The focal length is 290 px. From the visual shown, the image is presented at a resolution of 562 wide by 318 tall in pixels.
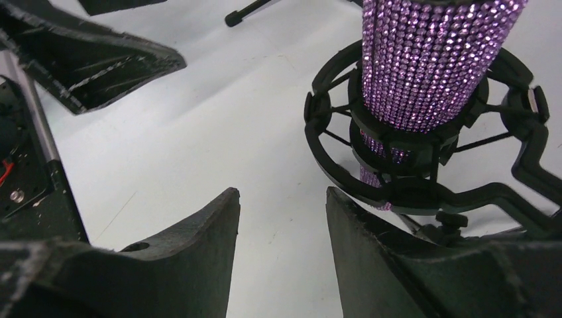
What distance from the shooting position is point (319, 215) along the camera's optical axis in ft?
0.95

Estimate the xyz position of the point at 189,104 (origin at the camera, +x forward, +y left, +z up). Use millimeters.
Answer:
(355, 117, 70)

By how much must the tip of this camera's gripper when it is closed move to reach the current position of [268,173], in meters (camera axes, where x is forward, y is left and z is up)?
(0.162, 0.015, 0.002)

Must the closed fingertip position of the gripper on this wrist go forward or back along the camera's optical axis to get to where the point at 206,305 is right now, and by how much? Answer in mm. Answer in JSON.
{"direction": "back", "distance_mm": 65}

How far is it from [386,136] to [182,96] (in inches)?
11.75

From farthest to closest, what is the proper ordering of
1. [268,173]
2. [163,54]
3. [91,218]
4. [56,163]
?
[56,163] → [91,218] → [268,173] → [163,54]

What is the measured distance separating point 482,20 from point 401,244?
0.07 m

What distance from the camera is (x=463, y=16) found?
0.08 m

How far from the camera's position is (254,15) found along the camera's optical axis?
38.0cm

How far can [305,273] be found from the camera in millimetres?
276

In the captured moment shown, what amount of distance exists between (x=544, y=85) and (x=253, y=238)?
1.107 feet

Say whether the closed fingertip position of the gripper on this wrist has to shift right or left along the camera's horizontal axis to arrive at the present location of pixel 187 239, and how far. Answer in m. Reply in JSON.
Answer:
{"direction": "left", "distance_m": 0.026}

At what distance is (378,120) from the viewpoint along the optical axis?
0.430ft

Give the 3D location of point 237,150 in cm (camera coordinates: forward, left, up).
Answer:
(32.6, 5.2, 1.2)

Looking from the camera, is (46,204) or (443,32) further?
(46,204)

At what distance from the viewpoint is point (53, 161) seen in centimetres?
36.3

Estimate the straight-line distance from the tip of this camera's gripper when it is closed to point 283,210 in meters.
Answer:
0.15

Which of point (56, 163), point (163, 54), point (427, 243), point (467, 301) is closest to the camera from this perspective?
point (467, 301)

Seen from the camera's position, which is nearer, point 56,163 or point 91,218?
point 91,218

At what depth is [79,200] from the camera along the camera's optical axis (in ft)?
1.12

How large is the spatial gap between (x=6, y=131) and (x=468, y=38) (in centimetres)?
48.0

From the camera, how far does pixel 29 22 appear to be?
0.15 m

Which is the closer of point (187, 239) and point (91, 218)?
point (187, 239)

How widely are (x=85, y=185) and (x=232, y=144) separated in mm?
192

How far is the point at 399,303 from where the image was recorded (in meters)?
0.06

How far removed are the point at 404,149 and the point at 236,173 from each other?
8.60 inches

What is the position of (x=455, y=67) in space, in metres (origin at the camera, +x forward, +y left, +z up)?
(0.094, -0.058, 0.031)
